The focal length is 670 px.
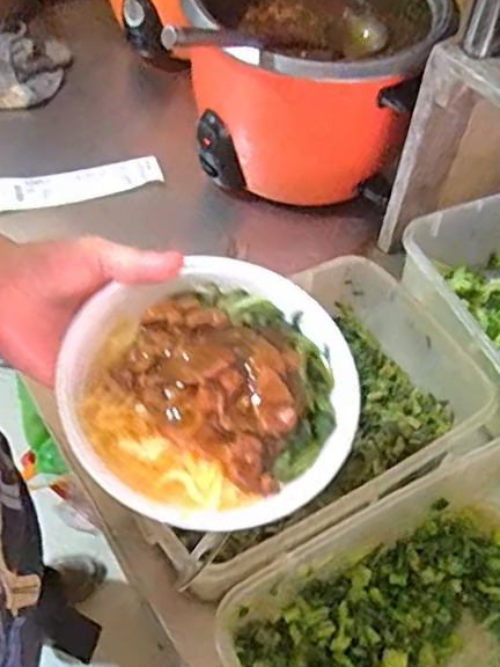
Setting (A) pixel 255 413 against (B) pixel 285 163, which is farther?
(B) pixel 285 163

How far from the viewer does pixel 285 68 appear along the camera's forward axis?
64.9 cm

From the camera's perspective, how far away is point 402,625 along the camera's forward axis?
1.668ft

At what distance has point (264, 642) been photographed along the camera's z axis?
501 mm

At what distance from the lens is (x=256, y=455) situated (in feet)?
1.16

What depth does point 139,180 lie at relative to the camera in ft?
2.78

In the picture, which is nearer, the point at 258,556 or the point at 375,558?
the point at 258,556

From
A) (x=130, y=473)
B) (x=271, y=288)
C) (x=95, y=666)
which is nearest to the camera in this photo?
(x=130, y=473)

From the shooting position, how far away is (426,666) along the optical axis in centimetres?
50.7

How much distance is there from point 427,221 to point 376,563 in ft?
1.14

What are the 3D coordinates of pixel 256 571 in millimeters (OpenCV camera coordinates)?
(4, 163, 460)

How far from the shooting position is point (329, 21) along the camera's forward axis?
0.80 meters

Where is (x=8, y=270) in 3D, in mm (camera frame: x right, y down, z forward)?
(-143, -37, 398)

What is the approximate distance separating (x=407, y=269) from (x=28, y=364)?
430mm

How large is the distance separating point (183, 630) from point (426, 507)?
22.0cm

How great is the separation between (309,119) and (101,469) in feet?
1.58

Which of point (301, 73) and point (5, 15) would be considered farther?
point (5, 15)

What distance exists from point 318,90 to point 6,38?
1.619 feet

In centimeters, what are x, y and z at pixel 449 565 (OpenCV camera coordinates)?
(16.5, 19.1, 55.2)

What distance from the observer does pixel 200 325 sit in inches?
15.05

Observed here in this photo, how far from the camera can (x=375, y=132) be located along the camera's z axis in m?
0.72

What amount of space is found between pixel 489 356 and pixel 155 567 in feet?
1.12

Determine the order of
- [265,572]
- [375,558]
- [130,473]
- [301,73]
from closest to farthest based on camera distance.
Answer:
[130,473] → [265,572] → [375,558] → [301,73]
